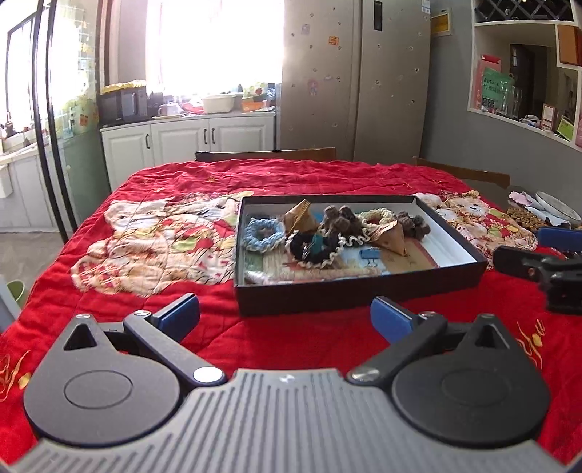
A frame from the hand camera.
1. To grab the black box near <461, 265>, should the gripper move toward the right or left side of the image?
right
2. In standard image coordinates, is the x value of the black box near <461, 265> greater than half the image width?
yes
